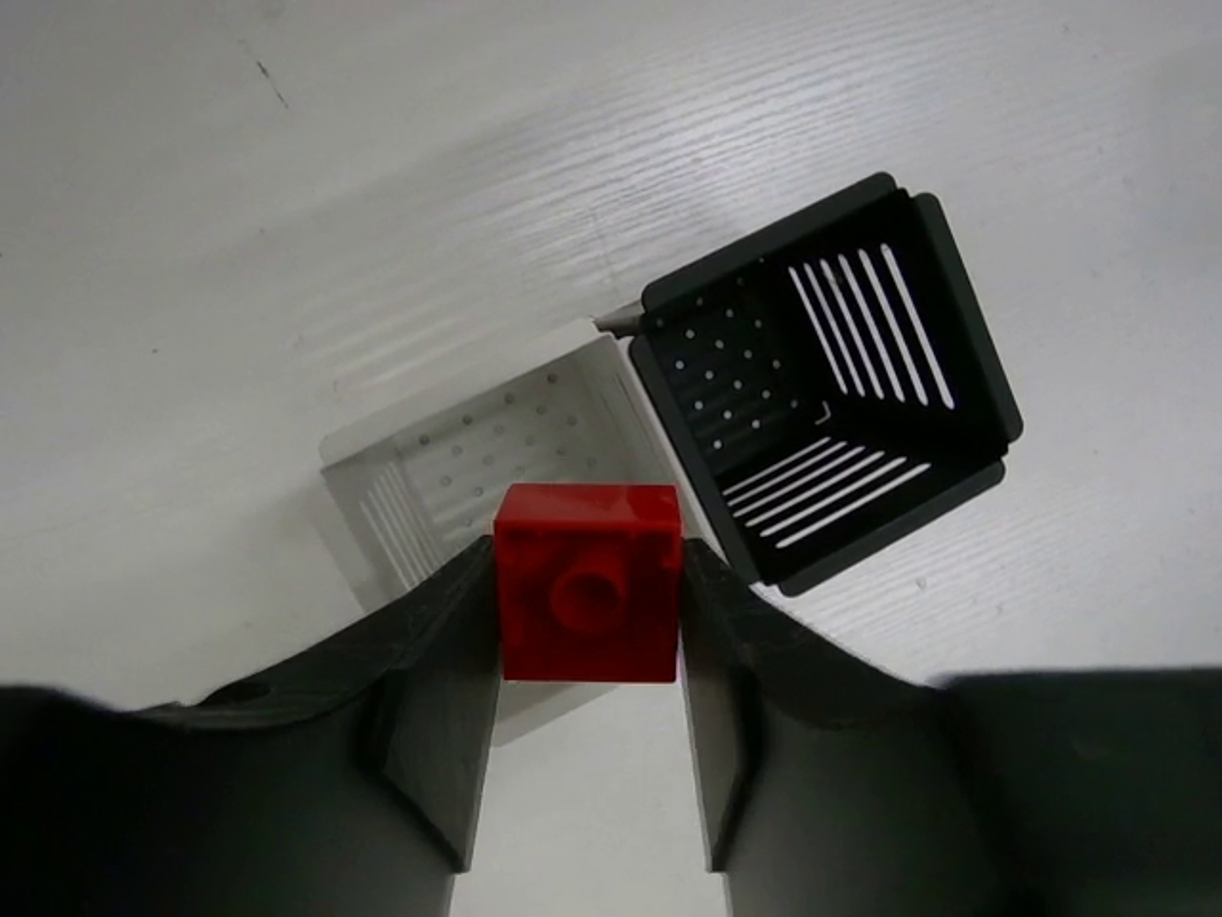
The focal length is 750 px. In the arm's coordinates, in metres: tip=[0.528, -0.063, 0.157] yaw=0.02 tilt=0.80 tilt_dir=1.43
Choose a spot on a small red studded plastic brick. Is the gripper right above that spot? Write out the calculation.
Small red studded plastic brick: pixel (587, 553)
Going straight down, the gripper lands at: (587, 550)
Offset right in the picture ≈ -0.002 m
Offset up in the picture ≈ 0.004 m
Picture right, in the arm's axes = (cos(yaw), sin(yaw)) = (cos(0.02), sin(0.02)) = (1.000, 0.020)
Picture up, in the arm's axes = (-sin(yaw), cos(yaw)) = (-0.020, 1.000)
Move = offset right * picture right + offset up * picture up = -0.002 * (1.000, 0.020) + 0.004 * (-0.020, 1.000) = (-0.002, 0.004) m
New position = tip + move = (0.528, -0.063) + (-0.002, 0.004) = (0.526, -0.059) m
Length of the move = sqrt((-0.002)^2 + 0.004^2) = 0.004 m
Lined up (within 0.02 m)? 0.004 < 0.02, so yes
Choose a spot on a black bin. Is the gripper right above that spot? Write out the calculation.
Black bin: pixel (816, 363)
Going straight down, the gripper lands at: (587, 550)
Offset right in the picture ≈ 0.105 m
Offset up in the picture ≈ 0.042 m
Picture right, in the arm's axes = (cos(yaw), sin(yaw)) = (cos(0.02), sin(0.02)) = (1.000, 0.020)
Picture up, in the arm's axes = (-sin(yaw), cos(yaw)) = (-0.020, 1.000)
Move = offset right * picture right + offset up * picture up = 0.105 * (1.000, 0.020) + 0.042 * (-0.020, 1.000) = (0.104, 0.044) m
New position = tip + move = (0.528, -0.063) + (0.104, 0.044) = (0.632, -0.019) m
Length of the move = sqrt(0.104^2 + 0.044^2) = 0.113 m
Lined up (within 0.02 m)? 0.113 >= 0.02, so no
